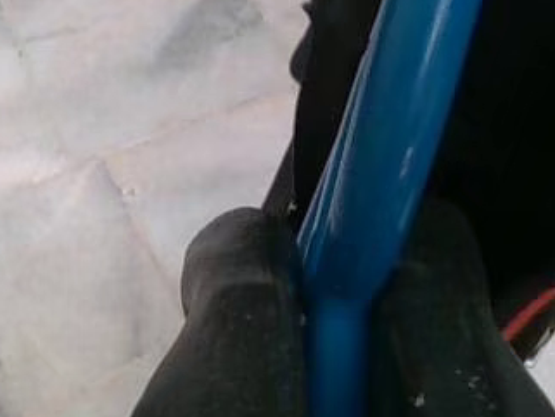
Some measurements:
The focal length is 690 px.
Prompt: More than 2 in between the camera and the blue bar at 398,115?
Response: Yep.

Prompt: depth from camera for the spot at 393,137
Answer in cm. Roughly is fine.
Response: 7 cm.

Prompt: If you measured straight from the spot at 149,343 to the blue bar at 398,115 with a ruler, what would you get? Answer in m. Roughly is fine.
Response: 0.77 m.

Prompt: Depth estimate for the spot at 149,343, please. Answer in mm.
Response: 807 mm.

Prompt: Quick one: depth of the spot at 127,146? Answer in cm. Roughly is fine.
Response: 89 cm.

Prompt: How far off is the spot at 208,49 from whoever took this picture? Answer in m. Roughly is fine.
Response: 0.96 m.

